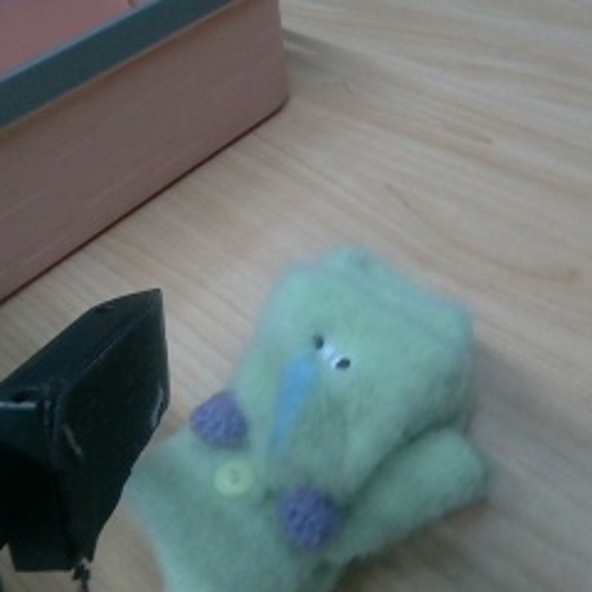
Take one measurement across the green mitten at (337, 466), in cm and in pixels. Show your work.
Actual size ~ 6.7 cm
Endpoints: (231, 383), (416, 527)
Size in pixels = sqrt((416 - 231)**2 + (527 - 383)**2) = 234 px
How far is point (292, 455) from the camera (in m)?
0.141
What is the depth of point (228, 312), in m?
0.228
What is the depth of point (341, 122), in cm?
30.2
